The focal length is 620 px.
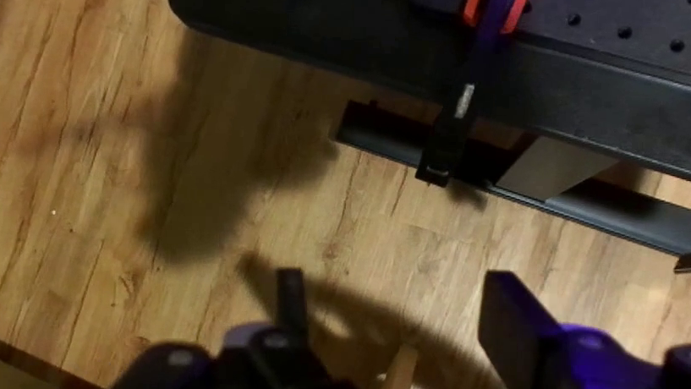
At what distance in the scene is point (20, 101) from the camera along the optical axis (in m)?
1.230

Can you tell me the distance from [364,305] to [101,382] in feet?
1.742

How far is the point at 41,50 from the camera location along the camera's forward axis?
1240mm

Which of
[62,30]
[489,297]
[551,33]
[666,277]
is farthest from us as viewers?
[62,30]

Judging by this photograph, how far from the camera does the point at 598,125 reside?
0.357 m

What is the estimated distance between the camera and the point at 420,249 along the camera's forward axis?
3.646ft

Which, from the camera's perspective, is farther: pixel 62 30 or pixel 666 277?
pixel 62 30

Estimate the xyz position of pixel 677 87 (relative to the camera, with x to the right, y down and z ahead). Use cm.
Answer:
(17.3, -5.5, 35.2)

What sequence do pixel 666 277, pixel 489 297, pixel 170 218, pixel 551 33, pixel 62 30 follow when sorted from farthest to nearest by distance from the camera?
pixel 62 30 → pixel 170 218 → pixel 666 277 → pixel 551 33 → pixel 489 297

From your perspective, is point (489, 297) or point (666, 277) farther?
point (666, 277)

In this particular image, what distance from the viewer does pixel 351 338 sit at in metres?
1.101

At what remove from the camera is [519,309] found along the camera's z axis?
0.145 m

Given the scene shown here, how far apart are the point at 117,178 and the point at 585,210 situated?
0.842 metres

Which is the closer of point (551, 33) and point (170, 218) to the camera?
point (551, 33)

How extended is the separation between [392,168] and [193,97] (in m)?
0.406

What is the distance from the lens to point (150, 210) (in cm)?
116.8

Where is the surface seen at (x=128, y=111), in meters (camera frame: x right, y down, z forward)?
(-0.429, -0.165, 1.202)

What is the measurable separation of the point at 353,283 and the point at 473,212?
24.3 cm

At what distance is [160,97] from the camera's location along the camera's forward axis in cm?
119.7

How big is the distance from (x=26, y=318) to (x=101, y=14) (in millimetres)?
630

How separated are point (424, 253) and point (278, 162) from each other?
31.2 cm

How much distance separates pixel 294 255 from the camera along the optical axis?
3.703 ft

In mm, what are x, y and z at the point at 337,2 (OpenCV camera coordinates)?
(-6, -112, 373)
